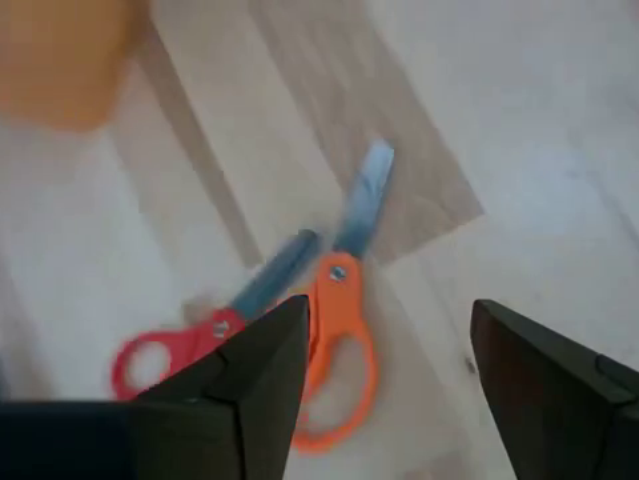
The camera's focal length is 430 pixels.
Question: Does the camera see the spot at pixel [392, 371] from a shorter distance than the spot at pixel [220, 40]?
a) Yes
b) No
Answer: a) Yes

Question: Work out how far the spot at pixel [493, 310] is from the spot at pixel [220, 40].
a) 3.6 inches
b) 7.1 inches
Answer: b) 7.1 inches

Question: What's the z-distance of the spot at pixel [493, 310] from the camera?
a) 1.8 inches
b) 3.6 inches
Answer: b) 3.6 inches

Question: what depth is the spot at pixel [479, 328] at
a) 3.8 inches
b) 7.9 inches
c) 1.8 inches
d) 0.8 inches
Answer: a) 3.8 inches

